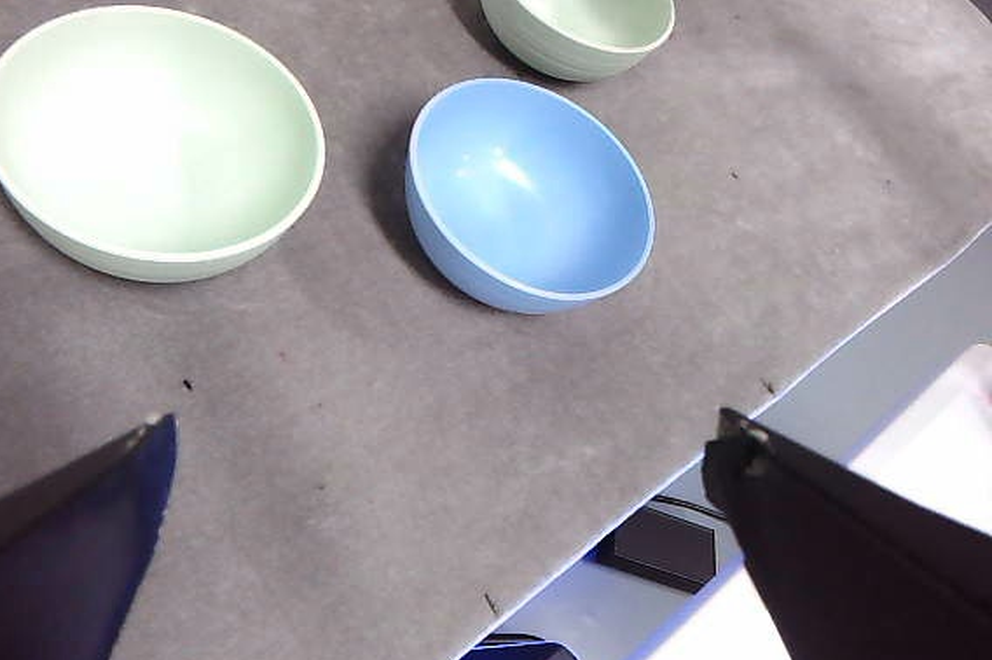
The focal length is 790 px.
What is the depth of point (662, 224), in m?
0.508
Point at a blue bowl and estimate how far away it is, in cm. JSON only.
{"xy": [528, 199], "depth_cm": 45.8}
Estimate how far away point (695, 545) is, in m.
1.320
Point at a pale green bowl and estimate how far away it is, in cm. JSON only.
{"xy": [156, 145], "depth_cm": 39.0}
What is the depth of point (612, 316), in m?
0.452
